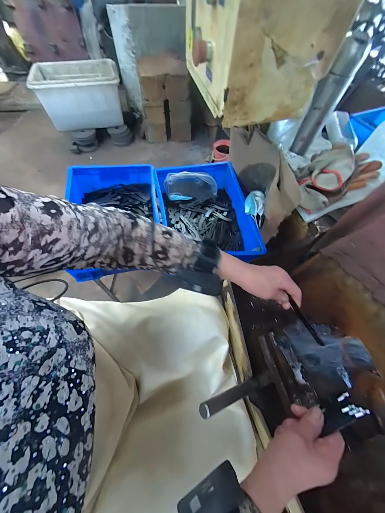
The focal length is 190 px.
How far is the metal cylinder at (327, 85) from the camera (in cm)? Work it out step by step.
Edges: (365, 32), (293, 152)
Actual size ≈ 33.8 cm
Apparent size = sqrt((365 - 293)^2 + (152 - 32)^2) = 140 px
Depth = focal length * actual size / apparent size = 190 * 33.8 / 140 = 45.9 cm
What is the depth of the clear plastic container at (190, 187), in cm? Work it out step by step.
Edges: (163, 186), (217, 186)
Actual size ≈ 21.2 cm
Apparent size = 217 - 163 = 54 px
Depth = focal length * actual size / apparent size = 190 * 21.2 / 54 = 74.6 cm
